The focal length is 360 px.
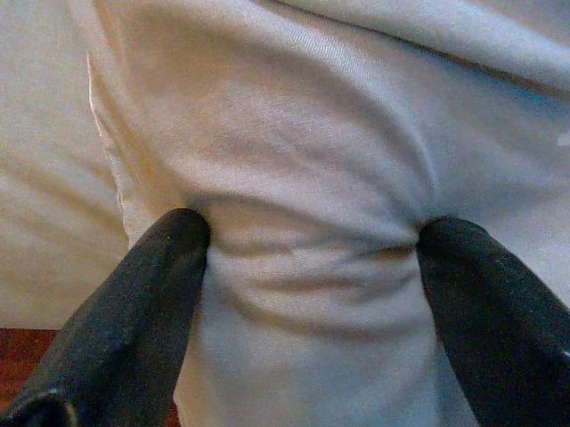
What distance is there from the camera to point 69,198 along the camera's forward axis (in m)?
0.138

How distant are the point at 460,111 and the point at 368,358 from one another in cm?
6.3

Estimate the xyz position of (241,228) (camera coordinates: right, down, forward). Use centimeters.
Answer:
(-1.1, 0.3, 8.5)

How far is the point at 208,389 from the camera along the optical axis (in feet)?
0.318

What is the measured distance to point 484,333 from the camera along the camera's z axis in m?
0.071

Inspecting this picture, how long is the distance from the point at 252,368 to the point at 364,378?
0.094ft

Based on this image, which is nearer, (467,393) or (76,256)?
(467,393)

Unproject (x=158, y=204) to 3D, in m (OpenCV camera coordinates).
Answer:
(-0.039, -0.003, 0.107)

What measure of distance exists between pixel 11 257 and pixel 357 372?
0.140 metres

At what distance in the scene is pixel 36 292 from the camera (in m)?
0.153

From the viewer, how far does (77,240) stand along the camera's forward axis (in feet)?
0.468

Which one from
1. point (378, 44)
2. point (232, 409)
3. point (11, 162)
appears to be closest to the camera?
point (378, 44)

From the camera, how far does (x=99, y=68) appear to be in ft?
0.323

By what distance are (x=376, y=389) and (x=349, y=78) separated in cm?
7.5

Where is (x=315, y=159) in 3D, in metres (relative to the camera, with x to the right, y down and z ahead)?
(0.006, -0.012, 0.076)

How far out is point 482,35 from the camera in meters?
0.071

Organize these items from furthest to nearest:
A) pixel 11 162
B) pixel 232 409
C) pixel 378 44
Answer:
1. pixel 11 162
2. pixel 232 409
3. pixel 378 44

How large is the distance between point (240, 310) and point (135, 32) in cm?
6.9

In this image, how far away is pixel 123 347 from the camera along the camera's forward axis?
2.20 inches

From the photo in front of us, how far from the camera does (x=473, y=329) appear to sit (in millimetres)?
75

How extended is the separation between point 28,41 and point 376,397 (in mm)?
164

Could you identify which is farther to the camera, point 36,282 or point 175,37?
point 36,282

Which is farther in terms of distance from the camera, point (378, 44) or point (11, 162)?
point (11, 162)
